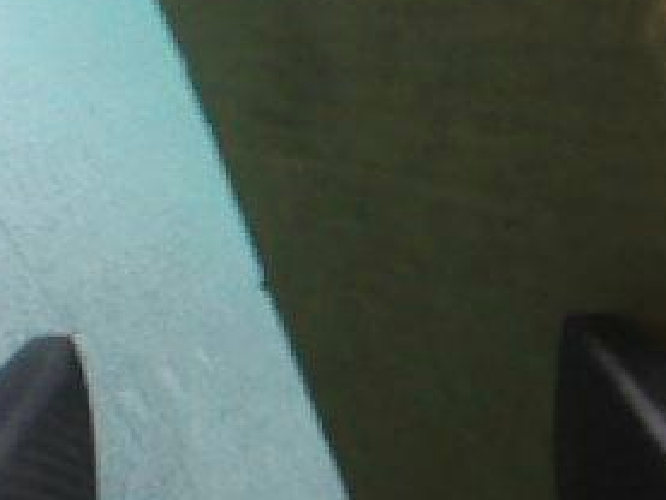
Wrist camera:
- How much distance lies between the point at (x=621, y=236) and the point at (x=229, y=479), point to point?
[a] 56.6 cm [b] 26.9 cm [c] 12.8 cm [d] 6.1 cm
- [b] 26.9 cm
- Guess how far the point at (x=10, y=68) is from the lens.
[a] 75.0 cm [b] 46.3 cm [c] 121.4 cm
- [b] 46.3 cm
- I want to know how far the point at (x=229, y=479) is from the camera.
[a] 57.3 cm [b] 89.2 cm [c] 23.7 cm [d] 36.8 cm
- [d] 36.8 cm
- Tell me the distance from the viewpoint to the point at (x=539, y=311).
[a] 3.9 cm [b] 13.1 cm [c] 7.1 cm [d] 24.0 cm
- [b] 13.1 cm
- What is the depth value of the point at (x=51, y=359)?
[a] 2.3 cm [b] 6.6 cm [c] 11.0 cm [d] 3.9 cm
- [c] 11.0 cm
